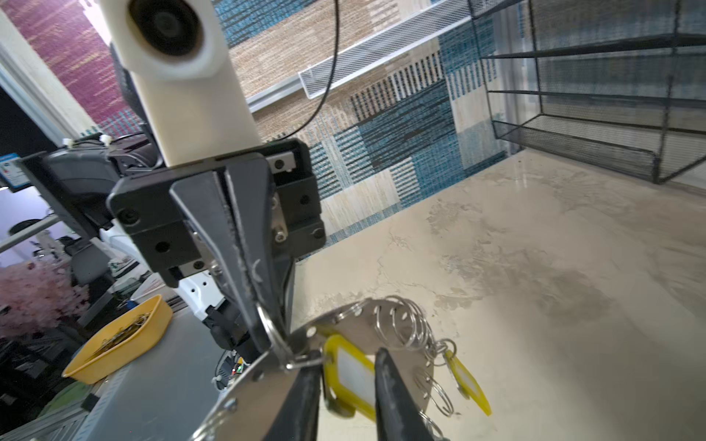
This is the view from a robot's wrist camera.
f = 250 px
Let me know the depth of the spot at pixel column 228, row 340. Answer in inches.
Approximately 16.0 in.
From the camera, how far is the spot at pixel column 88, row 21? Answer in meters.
Approximately 0.499 m.
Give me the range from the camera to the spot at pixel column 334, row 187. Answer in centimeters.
Approximately 71.6 cm.
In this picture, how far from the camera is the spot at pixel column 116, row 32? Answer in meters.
Approximately 0.084 m.
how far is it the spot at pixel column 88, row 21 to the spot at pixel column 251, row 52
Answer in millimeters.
Approximately 311 mm.
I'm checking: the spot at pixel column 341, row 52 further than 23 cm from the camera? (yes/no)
Yes.
